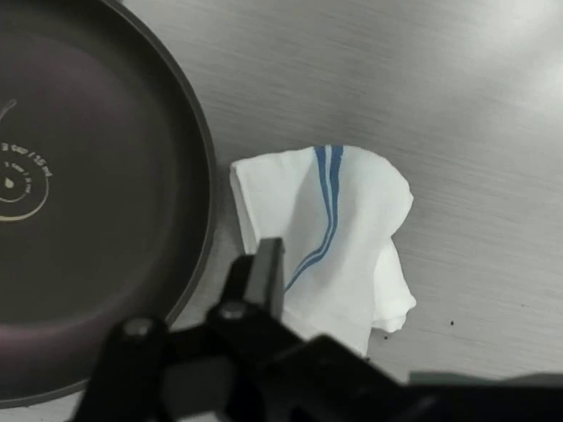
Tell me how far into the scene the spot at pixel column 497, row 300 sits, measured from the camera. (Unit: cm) 46.3cm
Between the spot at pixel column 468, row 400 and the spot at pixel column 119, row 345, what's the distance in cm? 6.5cm
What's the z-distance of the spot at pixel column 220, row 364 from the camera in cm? 11.2cm
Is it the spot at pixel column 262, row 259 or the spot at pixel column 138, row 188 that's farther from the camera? The spot at pixel column 138, row 188
